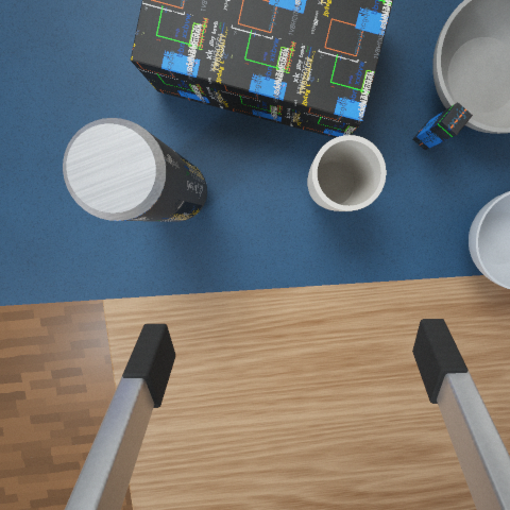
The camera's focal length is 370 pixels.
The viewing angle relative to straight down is 6 deg.
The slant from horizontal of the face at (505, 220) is 0 deg.
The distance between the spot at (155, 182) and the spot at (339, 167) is 0.176 m.
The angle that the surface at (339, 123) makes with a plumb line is 0 deg.
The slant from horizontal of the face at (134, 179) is 0 deg.
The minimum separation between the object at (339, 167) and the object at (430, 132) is 0.056 m.
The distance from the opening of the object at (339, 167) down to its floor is 0.068 m.
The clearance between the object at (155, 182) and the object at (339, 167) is 0.083 m.
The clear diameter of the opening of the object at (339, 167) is 0.044 m.
